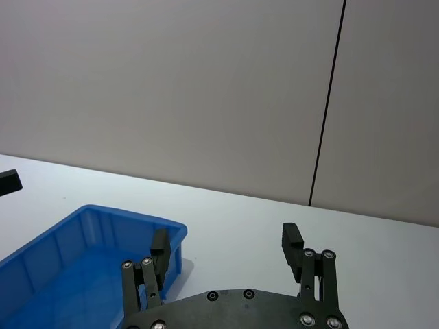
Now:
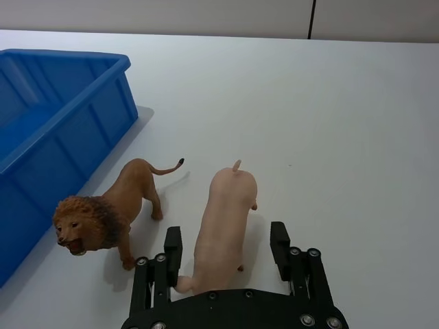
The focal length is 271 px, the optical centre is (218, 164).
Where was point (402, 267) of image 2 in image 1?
out of view
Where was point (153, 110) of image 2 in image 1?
[193, 263]
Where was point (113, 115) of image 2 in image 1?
[169, 272]
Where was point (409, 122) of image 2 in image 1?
[398, 296]
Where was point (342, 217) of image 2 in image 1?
out of view
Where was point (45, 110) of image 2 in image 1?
[101, 252]
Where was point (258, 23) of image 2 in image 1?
[271, 189]
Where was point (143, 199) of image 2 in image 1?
out of view
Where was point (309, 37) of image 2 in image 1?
[309, 203]
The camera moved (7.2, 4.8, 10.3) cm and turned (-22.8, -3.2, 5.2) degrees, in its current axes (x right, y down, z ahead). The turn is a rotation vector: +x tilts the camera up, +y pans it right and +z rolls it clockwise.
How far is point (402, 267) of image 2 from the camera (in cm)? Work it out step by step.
Same point in image 1: out of view, so can't triangulate
Depth ≈ 18.4 cm
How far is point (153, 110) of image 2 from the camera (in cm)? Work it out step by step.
Same point in image 1: (193, 263)
Lens distortion: small
Corrected for the turn = (193, 263) rotated by (22.8, 3.2, -5.2) degrees = (213, 152)
Disparity in x = 213 − 153 = 60 px
Pixels from centre = 213 − 218 = -5 px
Depth = (focal length × move right − pixels from centre × move ahead) / disparity = (271 × 7.2 − (-5) × 10.3) / 60 = (1951.2 − (-51.5)) / 60 = 2002.7 / 60 = 33.4 cm
